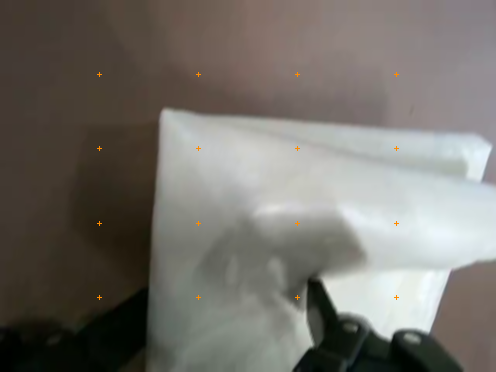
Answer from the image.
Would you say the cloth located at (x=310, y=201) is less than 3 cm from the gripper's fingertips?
No
